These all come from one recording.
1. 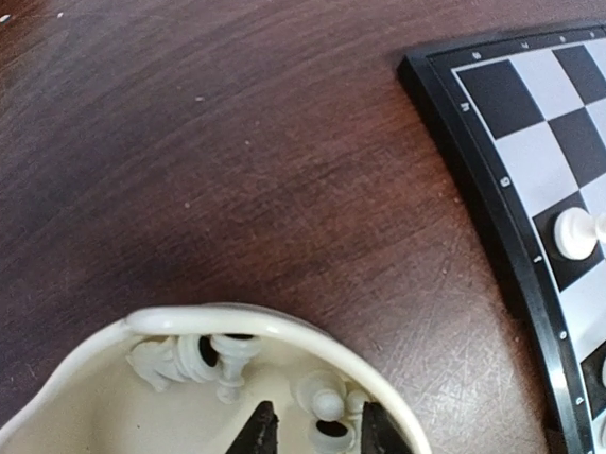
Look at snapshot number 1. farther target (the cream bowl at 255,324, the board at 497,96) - the board
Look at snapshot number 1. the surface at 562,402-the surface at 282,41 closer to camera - the surface at 562,402
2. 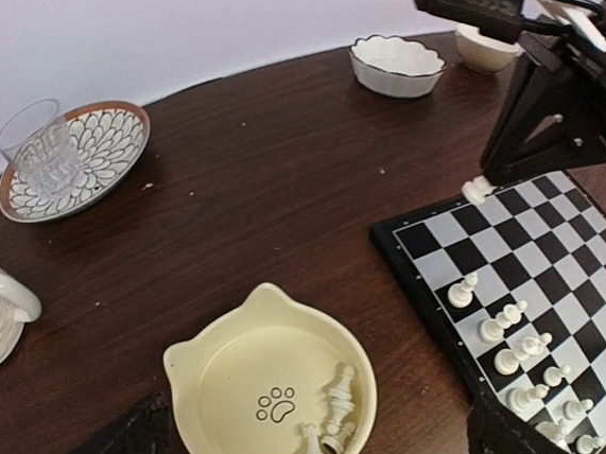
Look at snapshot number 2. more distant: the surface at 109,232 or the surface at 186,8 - the surface at 186,8
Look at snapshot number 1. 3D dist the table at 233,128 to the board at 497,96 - 106 millimetres
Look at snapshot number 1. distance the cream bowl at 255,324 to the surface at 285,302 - 44 millimetres
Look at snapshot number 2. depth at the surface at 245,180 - 364 millimetres
